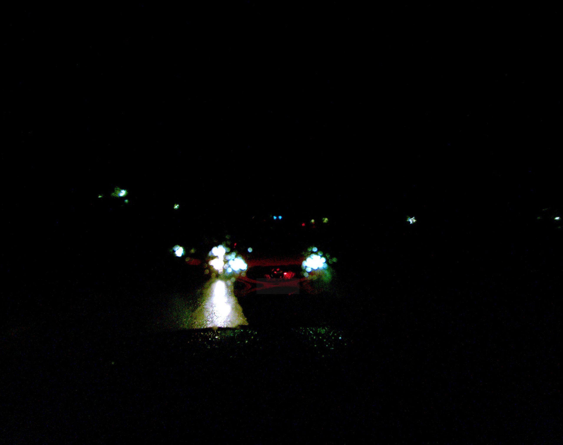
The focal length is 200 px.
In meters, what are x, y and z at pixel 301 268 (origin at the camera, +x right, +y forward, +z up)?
(0.32, 3.40, -0.75)

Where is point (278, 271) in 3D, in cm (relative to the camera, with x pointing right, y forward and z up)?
(-6, 329, -78)

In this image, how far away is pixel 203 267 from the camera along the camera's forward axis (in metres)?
5.69

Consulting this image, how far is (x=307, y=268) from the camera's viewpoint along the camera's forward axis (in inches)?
137

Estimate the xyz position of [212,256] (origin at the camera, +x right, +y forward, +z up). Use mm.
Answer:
(-2088, 5867, -936)

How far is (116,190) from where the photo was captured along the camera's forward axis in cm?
5922

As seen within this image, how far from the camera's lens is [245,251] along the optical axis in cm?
436

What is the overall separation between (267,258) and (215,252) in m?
2.80

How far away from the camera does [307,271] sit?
3.36 meters

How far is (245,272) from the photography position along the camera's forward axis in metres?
3.34

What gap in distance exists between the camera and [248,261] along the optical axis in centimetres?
369

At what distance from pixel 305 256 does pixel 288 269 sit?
0.72 m

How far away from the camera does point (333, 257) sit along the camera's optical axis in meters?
8.95

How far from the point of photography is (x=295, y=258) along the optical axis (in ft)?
12.4

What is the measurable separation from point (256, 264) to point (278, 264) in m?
0.39
